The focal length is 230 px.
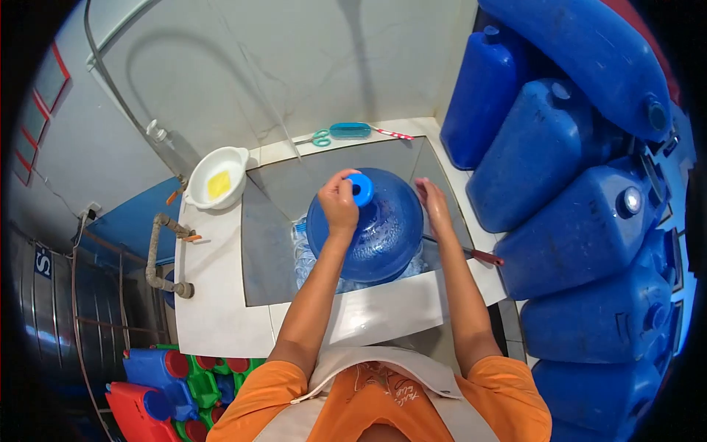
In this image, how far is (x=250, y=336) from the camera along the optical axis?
45.5 centimetres

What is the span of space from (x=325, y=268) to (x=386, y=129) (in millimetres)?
497

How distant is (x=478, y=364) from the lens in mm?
239

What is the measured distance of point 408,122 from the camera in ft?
2.245

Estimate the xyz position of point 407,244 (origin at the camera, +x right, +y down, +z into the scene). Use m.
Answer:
(0.098, 0.048, 0.450)

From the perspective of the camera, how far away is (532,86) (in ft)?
0.806

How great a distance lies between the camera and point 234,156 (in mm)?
556

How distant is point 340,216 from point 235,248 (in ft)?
1.221

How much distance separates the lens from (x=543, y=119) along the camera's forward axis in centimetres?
24.6

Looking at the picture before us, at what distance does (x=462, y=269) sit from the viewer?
1.218 ft

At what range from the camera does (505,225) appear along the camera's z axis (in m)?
0.463

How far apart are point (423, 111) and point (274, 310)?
729 mm

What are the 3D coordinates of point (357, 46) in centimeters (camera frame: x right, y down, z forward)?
(-0.3, -42.8, 43.5)

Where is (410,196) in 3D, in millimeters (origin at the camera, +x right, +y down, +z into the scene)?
(111, -52, 483)

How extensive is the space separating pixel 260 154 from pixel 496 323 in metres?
0.905

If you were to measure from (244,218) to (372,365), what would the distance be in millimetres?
508

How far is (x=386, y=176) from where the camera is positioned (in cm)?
49.5
